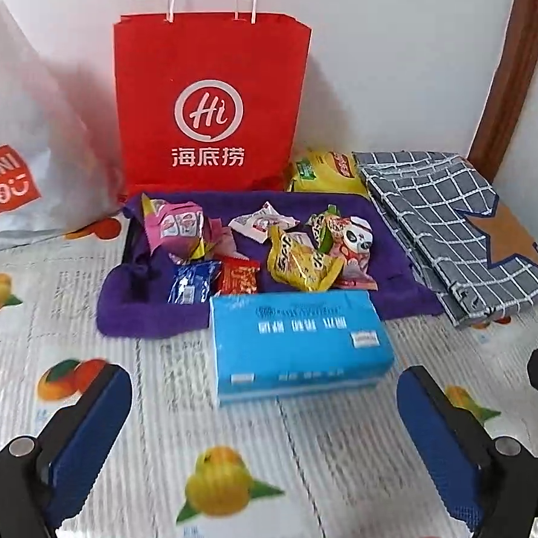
further back: the purple cloth or the red paper bag located at (x=208, y=87) = red paper bag
object width the blue tissue pack (m) = 0.09
camera-to-white plastic bag located at (x=3, y=153) distance (m) = 0.34
